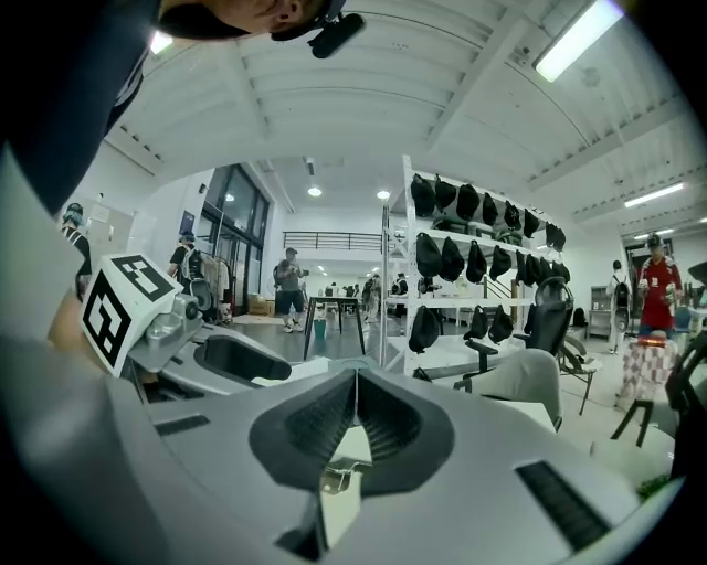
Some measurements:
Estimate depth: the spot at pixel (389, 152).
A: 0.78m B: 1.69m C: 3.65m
B
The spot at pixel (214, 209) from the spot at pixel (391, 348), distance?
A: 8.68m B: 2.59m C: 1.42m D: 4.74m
D
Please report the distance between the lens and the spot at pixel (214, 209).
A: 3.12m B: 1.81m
A
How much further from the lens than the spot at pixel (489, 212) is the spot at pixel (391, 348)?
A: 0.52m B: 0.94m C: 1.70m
A
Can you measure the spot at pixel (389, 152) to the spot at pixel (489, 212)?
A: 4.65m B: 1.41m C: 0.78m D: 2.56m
B
